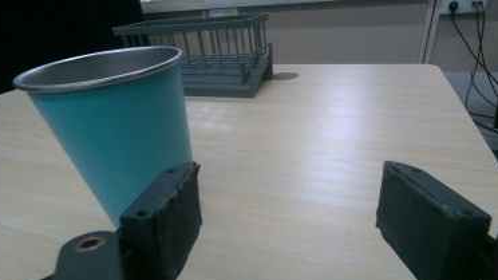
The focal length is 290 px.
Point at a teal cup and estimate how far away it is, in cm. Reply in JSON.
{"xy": [106, 95], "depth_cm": 13.5}
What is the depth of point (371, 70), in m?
0.52
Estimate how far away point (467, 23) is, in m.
1.35
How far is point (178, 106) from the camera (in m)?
0.17
